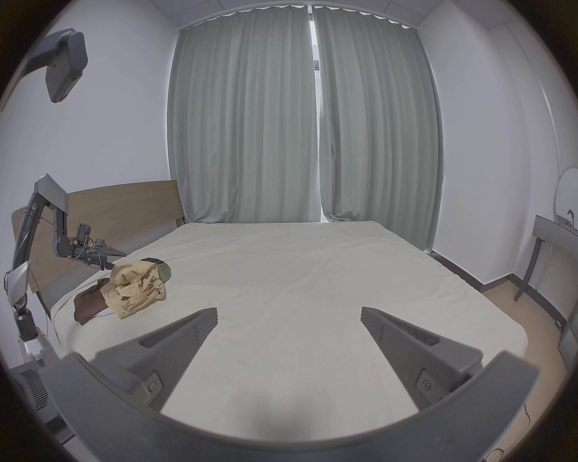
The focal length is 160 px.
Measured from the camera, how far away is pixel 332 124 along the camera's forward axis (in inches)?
46.24

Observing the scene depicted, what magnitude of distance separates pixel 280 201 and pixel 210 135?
94.0 centimetres

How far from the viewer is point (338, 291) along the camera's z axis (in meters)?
0.516

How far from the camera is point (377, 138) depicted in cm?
117.6

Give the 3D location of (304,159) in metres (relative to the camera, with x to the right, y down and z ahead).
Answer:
(0.136, -0.633, 1.301)

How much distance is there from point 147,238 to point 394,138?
2.366 metres

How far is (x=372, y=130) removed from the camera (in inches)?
46.21

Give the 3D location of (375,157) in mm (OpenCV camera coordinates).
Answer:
(798, -681, 1252)

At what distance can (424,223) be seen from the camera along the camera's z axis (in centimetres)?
134.7

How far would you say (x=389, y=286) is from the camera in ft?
1.669

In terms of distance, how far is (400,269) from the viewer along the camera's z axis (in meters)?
0.606

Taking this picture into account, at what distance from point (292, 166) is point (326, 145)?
34.9 cm

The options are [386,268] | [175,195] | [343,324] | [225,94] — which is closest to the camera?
[343,324]

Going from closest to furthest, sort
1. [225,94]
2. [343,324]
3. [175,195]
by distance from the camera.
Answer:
[343,324]
[225,94]
[175,195]

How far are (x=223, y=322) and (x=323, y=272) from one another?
0.429 meters

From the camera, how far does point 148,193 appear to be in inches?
39.97

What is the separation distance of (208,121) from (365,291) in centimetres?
176.2

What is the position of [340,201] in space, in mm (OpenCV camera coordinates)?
(475, -275, 1394)

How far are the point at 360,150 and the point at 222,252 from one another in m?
1.363

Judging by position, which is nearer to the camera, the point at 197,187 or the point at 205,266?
the point at 205,266

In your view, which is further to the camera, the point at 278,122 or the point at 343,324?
the point at 278,122

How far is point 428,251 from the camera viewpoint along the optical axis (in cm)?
142.7

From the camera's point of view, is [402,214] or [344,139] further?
[402,214]
